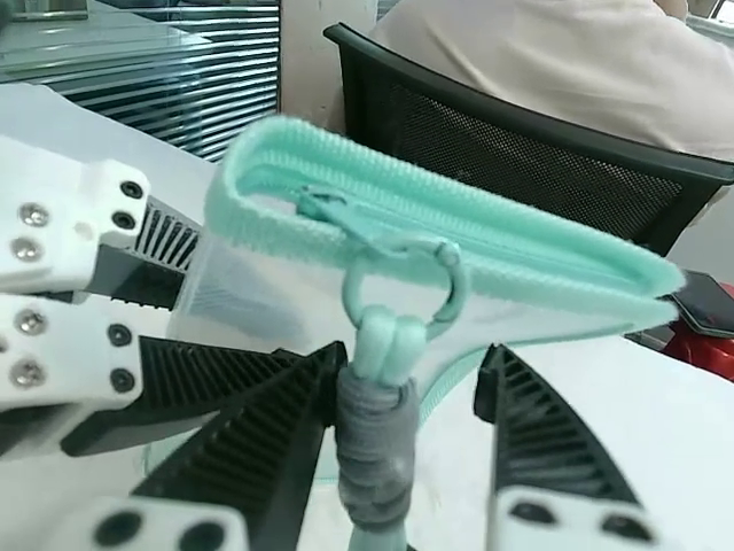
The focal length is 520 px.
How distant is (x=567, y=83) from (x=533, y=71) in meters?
0.041

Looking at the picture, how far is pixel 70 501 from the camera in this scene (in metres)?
0.278

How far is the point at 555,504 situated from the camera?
78mm

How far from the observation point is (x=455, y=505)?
323 mm

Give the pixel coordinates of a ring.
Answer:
[395,286]

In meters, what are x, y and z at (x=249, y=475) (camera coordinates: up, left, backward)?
(-0.034, 0.022, -0.088)

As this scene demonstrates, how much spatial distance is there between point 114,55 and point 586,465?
3.576 ft

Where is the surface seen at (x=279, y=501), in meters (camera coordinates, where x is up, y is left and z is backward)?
(-0.038, 0.017, -0.088)

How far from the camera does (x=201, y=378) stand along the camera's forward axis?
0.145 meters

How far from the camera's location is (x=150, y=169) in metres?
0.574

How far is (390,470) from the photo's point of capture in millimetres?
125

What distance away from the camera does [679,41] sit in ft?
1.901

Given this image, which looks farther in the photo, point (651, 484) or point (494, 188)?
point (494, 188)

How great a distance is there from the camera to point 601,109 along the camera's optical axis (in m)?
0.591

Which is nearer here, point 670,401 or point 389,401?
point 389,401

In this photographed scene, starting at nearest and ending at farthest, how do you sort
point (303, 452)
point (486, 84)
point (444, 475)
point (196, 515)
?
point (196, 515)
point (303, 452)
point (444, 475)
point (486, 84)

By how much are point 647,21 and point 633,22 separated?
14mm

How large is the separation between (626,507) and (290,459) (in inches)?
2.21
